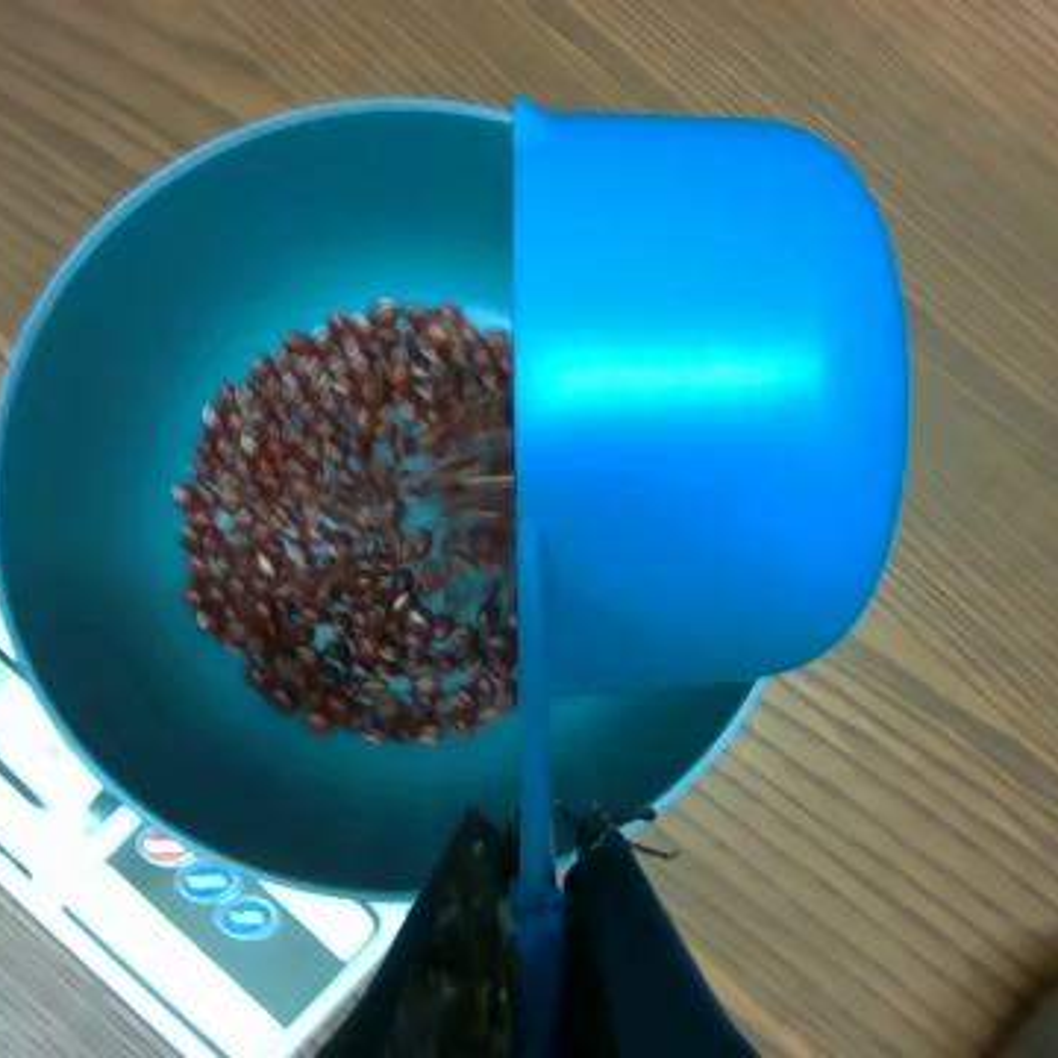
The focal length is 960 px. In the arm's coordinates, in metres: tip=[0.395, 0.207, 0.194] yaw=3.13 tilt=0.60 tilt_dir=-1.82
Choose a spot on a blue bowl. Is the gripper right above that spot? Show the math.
Blue bowl: pixel (333, 207)
Going straight down, the gripper lands at: (474, 753)
Error right in the image: about -0.038 m
Error up in the image: about 0.131 m
Image right, in the arm's axes = (cos(yaw), sin(yaw)) = (cos(3.13), sin(3.13)) = (-1.000, 0.012)
Image up, in the arm's axes = (-sin(yaw), cos(yaw)) = (-0.012, -1.000)
Move = error right * image right + error up * image up = -0.038 * (-1.000, 0.012) + 0.131 * (-0.012, -1.000) = (0.036, -0.131) m
Target = tip + move = (0.395, 0.207) + (0.036, -0.131) = (0.431, 0.076) m
Length of the move = sqrt(0.036^2 + (-0.131)^2) = 0.136 m
Lined up (within 0.02 m)? 0.136 >= 0.02, so no
